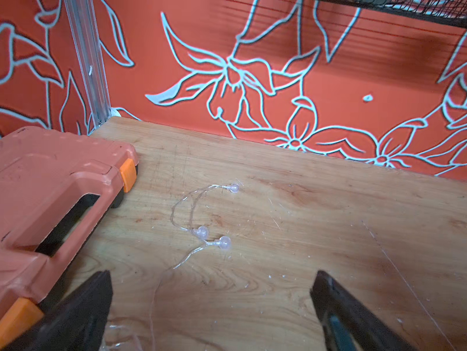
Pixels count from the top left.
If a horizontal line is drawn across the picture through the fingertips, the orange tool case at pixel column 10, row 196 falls above it.
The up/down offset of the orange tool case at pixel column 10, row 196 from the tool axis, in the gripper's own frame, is 3.2 cm down.
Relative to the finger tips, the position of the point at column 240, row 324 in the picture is lower.
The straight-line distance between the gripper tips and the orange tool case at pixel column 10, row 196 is 25.0 cm.
